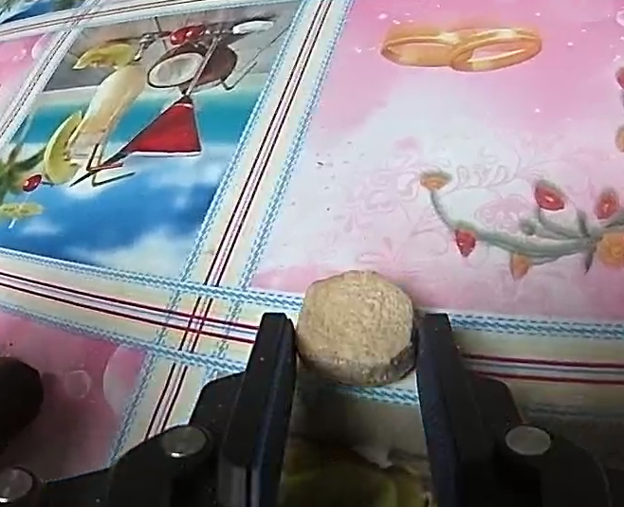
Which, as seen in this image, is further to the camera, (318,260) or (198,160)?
(198,160)

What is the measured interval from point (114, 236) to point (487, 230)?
111 millimetres

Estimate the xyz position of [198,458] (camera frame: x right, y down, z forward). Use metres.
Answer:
(-0.016, 0.030, 0.080)

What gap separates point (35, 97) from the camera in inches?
9.43

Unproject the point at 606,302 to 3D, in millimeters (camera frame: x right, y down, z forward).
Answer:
(66, 13, 119)

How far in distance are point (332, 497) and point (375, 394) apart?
0.97 inches

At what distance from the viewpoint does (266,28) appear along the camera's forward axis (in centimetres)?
21.0

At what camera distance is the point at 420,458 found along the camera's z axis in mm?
115

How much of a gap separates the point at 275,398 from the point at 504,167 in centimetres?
9.0

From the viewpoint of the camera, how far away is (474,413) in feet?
0.289

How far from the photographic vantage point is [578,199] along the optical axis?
0.136 m

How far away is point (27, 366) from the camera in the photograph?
146 millimetres

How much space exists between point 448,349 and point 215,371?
0.198 ft

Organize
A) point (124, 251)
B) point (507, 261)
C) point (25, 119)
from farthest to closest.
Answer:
1. point (25, 119)
2. point (124, 251)
3. point (507, 261)

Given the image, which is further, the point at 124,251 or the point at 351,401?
the point at 124,251

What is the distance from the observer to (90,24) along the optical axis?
25.9 cm

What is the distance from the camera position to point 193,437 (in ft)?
0.273

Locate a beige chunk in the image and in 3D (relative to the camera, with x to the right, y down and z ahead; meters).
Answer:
[357, 331], at (0.009, 0.016, 0.117)
